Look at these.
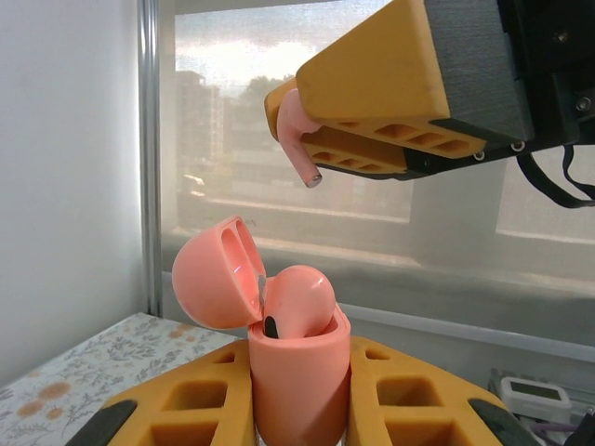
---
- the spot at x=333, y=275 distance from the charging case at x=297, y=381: 71.7 cm
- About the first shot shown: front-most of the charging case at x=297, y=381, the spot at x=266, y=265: the charging case at x=297, y=381
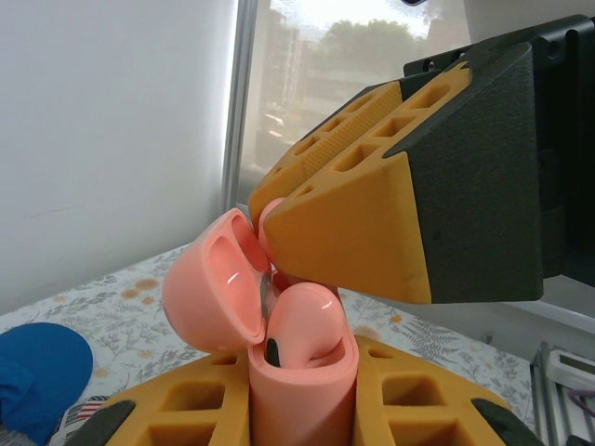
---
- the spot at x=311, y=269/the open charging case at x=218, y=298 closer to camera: the open charging case at x=218, y=298
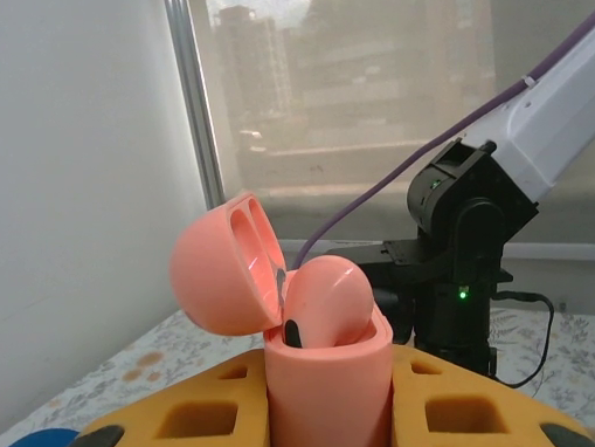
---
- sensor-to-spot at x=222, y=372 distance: 8.3 cm
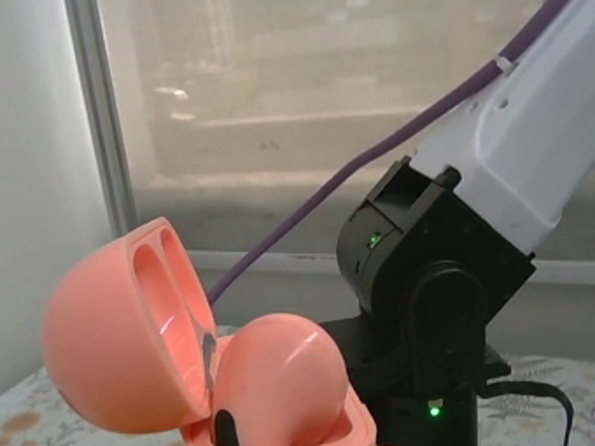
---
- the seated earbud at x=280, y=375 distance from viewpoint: 7.4 cm
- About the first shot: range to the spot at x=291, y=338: 7.2 cm
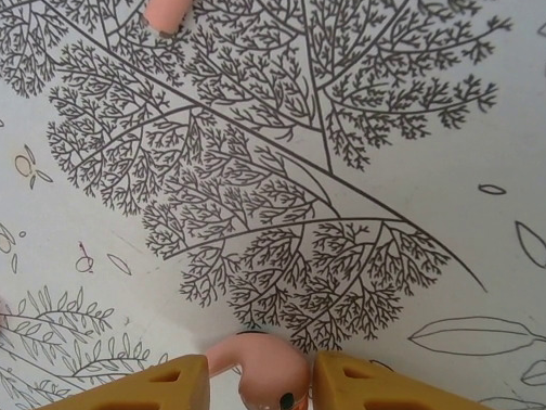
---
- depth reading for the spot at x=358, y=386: 7.4 cm
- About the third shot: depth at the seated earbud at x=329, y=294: 7.6 cm
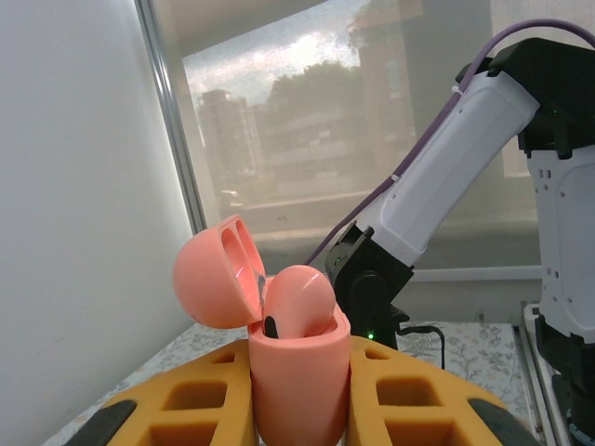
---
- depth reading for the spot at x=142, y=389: 7.0 cm
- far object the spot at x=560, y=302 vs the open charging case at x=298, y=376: the spot at x=560, y=302
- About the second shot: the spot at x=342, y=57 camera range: 75.1 cm
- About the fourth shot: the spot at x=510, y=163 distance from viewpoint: 29.2 cm
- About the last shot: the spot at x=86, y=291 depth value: 72.0 cm
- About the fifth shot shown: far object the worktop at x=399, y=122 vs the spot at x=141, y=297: the spot at x=141, y=297
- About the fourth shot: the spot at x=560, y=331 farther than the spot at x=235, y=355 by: 75.5 cm
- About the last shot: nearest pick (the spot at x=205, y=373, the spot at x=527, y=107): the spot at x=205, y=373
